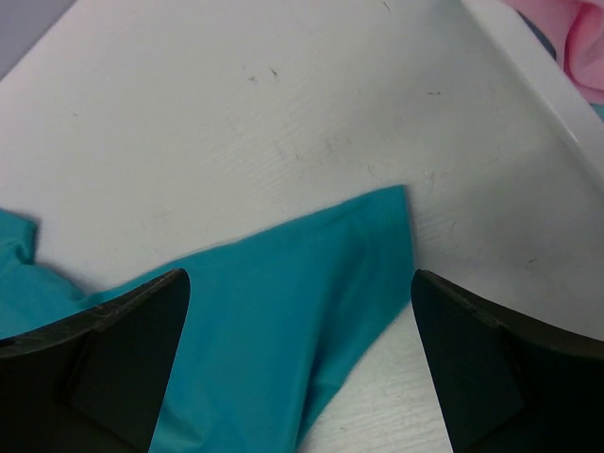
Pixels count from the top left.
<question>lateral offset of the pink shirt located at [579, 37] from the gripper fingers?</question>
<answer>3.6 in to the right</answer>
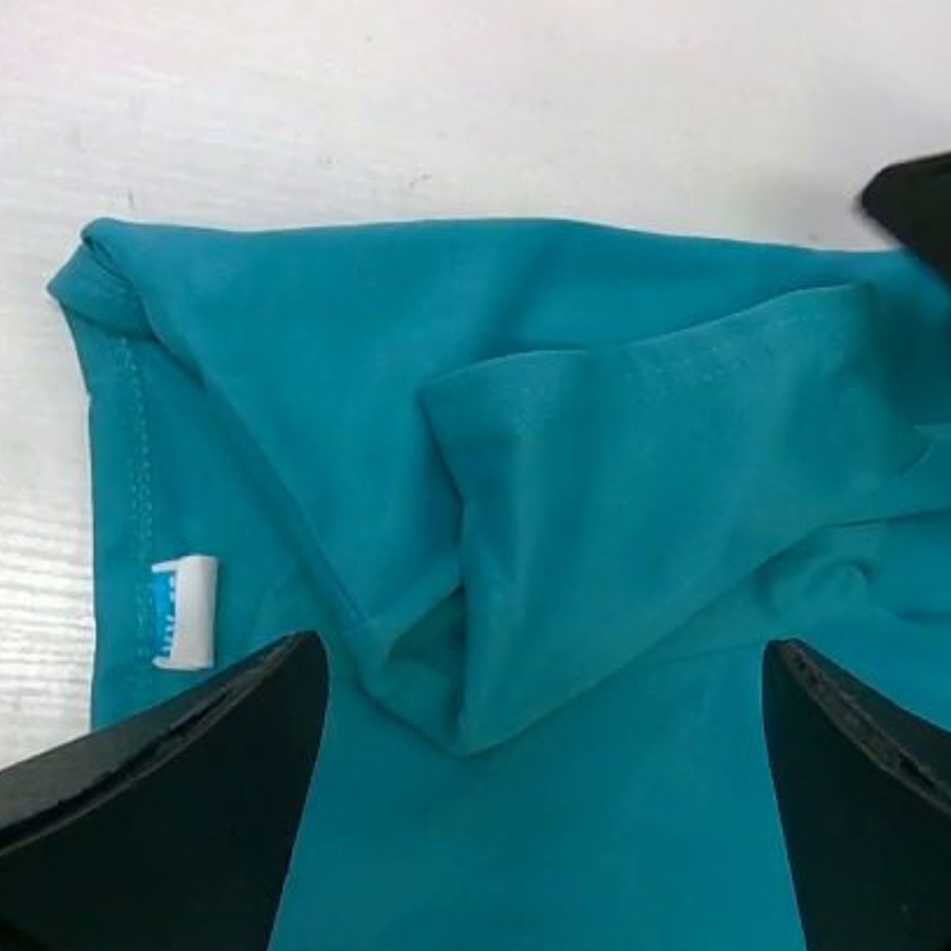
<question>lateral offset of the small white label located at [181, 613] from the gripper fingers?</question>
<answer>3.5 in to the left</answer>
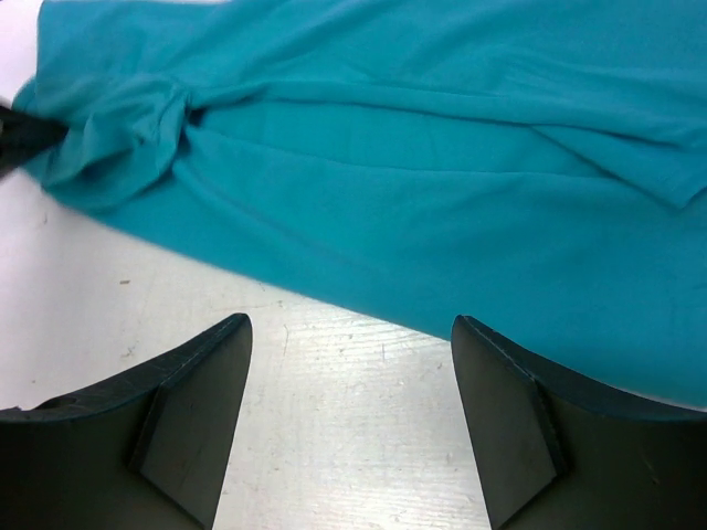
<question>lateral offset of the teal cloth located at [387, 166] from the gripper fingers?</question>
<answer>1.1 in to the right</answer>
